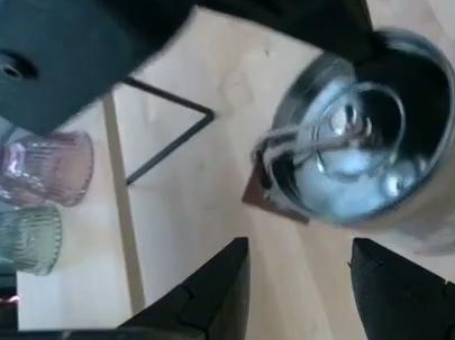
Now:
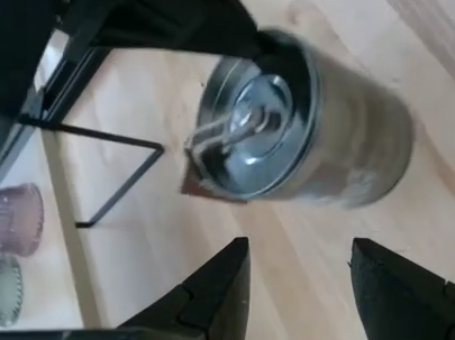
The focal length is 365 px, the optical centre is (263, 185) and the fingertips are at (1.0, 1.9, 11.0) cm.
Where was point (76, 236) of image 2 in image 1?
[127, 193]
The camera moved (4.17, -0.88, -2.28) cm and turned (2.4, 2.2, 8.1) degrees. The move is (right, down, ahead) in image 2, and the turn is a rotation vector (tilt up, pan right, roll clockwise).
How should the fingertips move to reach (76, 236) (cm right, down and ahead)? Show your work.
In image 1: (127, 193)
Lens distortion: small
Corrected for the turn = (127, 193) rotated by (-2.4, -2.2, -8.1) degrees = (114, 229)
Shift in x = 114 − 76 = 38 px
Pixels from centre = 114 − 263 = -149 px
Depth = (focal length × move right − pixels from centre × move ahead) / shift = (365 × 4.17 − (-149) × (-2.28)) / 38 = (1522.05 − 339.72) / 38 = 1182.33 / 38 = 31.1 cm
Right of the camera = (x − centre x) × depth / focal length = (76 − 263) × 31.1 / 365 = -15.9 cm
Down from the camera = (y − centre y) × depth / focal length = (236 − 185) × 31.1 / 365 = 4.3 cm
Offset = (right, down, depth) − fingertips = (-15.9, 4.3, 31.1) − (1.0, 1.9, 11.0) = (-16.9, 2.4, 20.1) cm
Between the fingers? no
